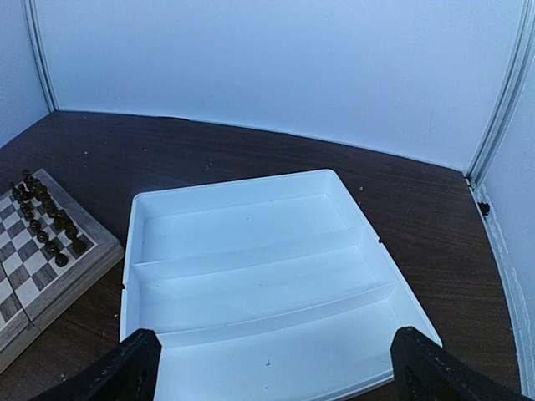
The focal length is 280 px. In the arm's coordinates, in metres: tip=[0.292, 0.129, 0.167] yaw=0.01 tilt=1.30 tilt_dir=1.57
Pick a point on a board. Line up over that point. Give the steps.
Board: pixel (38, 288)
Spot straight below the gripper: below the image
Error right in the image ≈ -0.259 m
Error up in the image ≈ 0.079 m
Image right, in the arm's axes = (cos(yaw), sin(yaw)) = (cos(0.01), sin(0.01)) = (1.000, 0.010)
Image up, in the arm's axes = (-sin(yaw), cos(yaw)) = (-0.010, 1.000)
Move = error right × image right + error up × image up = -0.259 × (1.000, 0.010) + 0.079 × (-0.010, 1.000) = (-0.260, 0.076) m
New position = tip + move = (0.292, 0.129) + (-0.260, 0.076) = (0.032, 0.205) m
Distance to move = √((-0.260)² + 0.076²) = 0.271 m
Lined up before moving (within 0.02 m)? 0.271 ≥ 0.02, so no
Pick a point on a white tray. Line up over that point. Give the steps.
White tray: pixel (268, 288)
Spot straight below the gripper: below the image
Error right in the image ≈ -0.002 m
Error up in the image ≈ 0.125 m
Image right, in the arm's axes = (cos(yaw), sin(yaw)) = (cos(0.01), sin(0.01)) = (1.000, 0.010)
Image up, in the arm's axes = (-sin(yaw), cos(yaw)) = (-0.010, 1.000)
Move = error right × image right + error up × image up = -0.002 × (1.000, 0.010) + 0.125 × (-0.010, 1.000) = (-0.003, 0.125) m
New position = tip + move = (0.292, 0.129) + (-0.003, 0.125) = (0.289, 0.254) m
Distance to move = √((-0.003)² + 0.125²) = 0.125 m
Lined up before moving (within 0.02 m)? 0.125 ≥ 0.02, so no
